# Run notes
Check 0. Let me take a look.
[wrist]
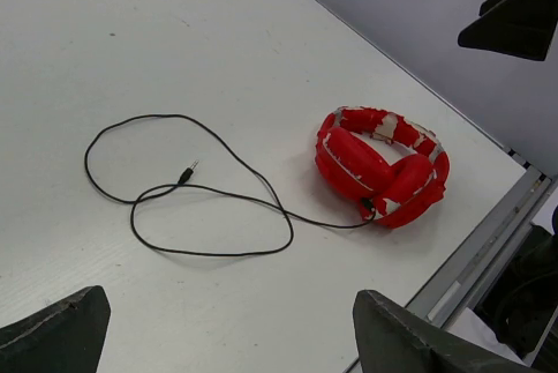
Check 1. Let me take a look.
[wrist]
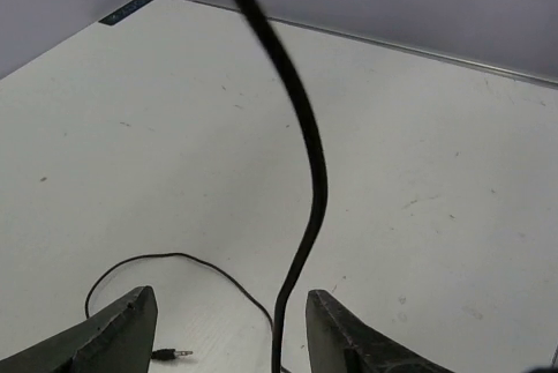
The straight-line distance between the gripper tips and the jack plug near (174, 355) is 8.2 in.
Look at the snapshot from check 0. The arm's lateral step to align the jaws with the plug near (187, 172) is 2.2 in to the left.
